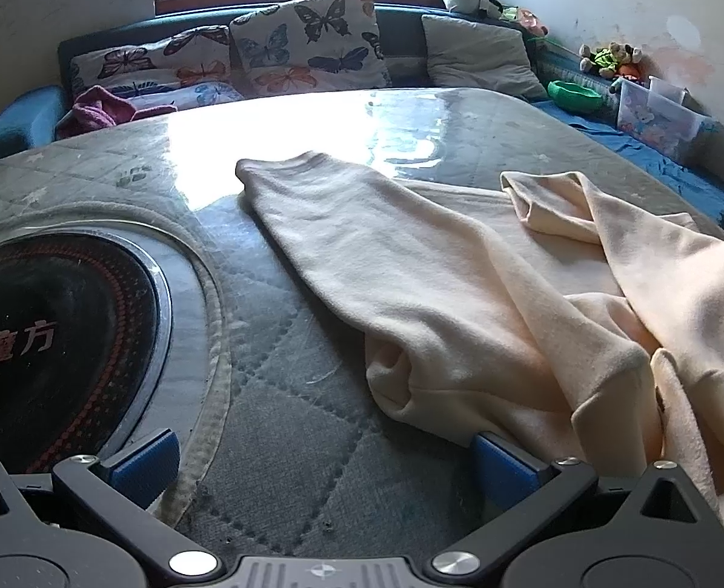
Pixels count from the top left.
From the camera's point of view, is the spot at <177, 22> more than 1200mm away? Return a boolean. True
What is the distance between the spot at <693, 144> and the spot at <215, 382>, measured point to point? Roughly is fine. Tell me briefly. Straight line: 2101mm.
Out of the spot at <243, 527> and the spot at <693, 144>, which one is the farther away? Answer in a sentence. The farther one is the spot at <693, 144>.
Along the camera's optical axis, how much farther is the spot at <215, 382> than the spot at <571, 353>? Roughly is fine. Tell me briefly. About 40mm further away.
